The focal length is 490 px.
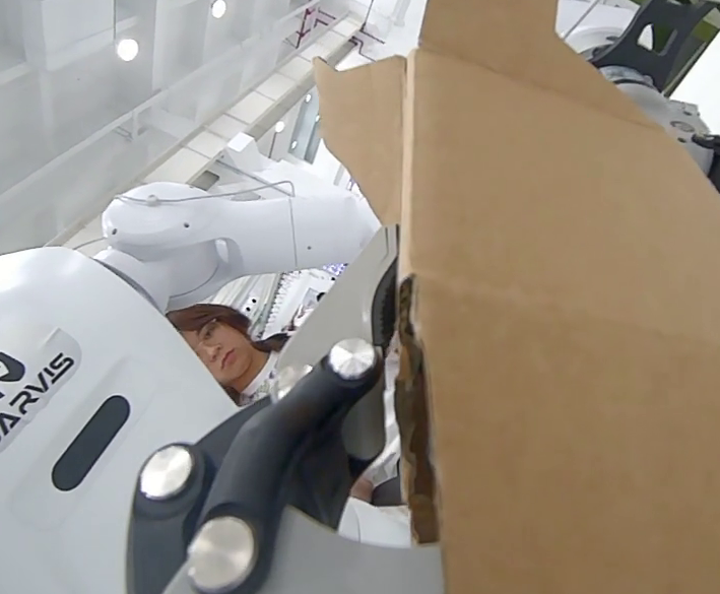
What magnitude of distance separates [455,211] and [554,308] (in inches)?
0.90

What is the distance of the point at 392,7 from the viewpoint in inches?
229.62

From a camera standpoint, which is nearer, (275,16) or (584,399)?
(584,399)

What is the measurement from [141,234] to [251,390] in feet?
2.135

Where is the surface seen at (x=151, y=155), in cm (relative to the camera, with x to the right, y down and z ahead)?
(-227.7, -154.3, 538.3)

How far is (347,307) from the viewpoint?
3.99 inches

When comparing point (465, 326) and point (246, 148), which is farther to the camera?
point (246, 148)

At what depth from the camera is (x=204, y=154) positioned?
5.527 meters

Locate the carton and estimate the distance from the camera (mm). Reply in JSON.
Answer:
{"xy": [604, 367], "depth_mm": 67}

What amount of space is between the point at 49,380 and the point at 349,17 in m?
6.940

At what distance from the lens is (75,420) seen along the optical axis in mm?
369

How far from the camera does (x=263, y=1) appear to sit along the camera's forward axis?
5.809 metres

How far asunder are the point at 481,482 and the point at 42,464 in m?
0.374

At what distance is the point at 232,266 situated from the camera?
0.584 meters

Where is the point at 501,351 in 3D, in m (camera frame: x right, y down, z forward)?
(0.019, 0.007, 0.066)

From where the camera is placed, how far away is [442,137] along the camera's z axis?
0.092 m

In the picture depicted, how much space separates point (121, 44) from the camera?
4639mm

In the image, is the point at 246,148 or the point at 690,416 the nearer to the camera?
the point at 690,416
